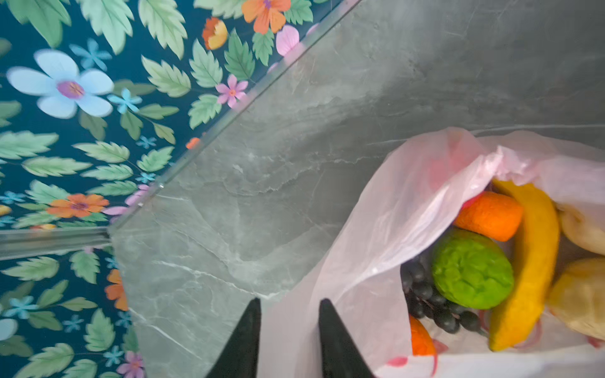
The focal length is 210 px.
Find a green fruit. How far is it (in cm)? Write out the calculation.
Position in the image: (473, 278)
Edges: (460, 304), (485, 237)
Apparent size = √((485 − 460)² + (304 − 237)²) = 72 px
Physical size ≈ 6.4 cm
Depth = focal length × physical size ÷ apparent size = 210 × 6.4 ÷ 72 = 18.7 cm
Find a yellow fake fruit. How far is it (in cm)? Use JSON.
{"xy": [515, 315], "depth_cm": 18.6}
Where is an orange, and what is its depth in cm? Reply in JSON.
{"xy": [490, 215], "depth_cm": 19.6}
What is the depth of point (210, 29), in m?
0.282
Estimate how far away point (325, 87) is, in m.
0.320
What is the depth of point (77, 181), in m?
0.374
